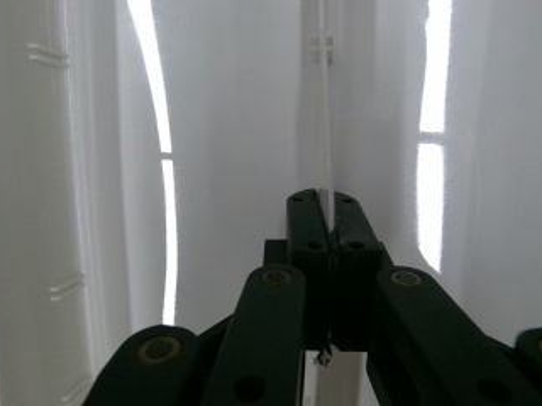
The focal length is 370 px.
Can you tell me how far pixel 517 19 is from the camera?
5.79 inches

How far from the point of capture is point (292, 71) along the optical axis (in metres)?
0.167

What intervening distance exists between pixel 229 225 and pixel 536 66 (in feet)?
0.502

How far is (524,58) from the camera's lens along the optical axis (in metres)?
0.150

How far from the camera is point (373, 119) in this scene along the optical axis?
0.539 feet

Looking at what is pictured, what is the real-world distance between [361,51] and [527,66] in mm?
70

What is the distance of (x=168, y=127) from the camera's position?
0.180 m

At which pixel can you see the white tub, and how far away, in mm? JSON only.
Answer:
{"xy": [236, 110], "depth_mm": 174}

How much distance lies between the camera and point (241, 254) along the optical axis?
18.3cm

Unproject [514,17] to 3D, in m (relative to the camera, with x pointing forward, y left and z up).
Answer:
(0.147, -0.101, 0.077)

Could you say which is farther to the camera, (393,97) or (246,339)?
(393,97)

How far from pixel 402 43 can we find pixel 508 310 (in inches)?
5.25

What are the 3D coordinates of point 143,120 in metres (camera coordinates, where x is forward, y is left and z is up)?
(0.182, 0.062, 0.040)

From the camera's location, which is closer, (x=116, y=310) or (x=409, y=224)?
(x=409, y=224)

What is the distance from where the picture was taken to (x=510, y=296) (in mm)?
167

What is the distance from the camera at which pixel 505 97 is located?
15.5cm

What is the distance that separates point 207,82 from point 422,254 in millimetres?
130

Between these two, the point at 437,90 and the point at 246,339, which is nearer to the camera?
the point at 246,339
